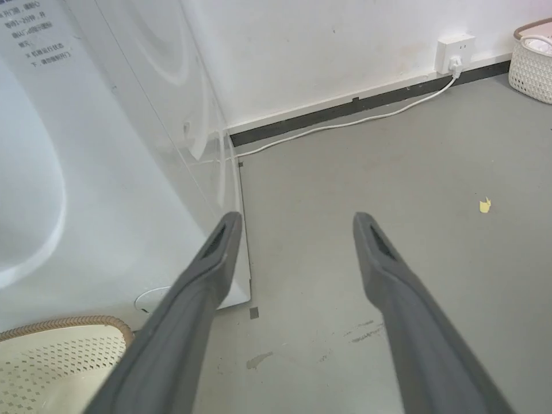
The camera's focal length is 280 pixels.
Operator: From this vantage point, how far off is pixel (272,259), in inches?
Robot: 23.3
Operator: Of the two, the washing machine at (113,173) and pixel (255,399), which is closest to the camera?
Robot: washing machine at (113,173)
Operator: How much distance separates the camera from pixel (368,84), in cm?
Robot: 81.1
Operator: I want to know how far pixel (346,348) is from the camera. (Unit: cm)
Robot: 44.6
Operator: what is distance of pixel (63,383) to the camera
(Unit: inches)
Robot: 19.6
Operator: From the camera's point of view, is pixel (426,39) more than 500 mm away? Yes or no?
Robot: Yes.
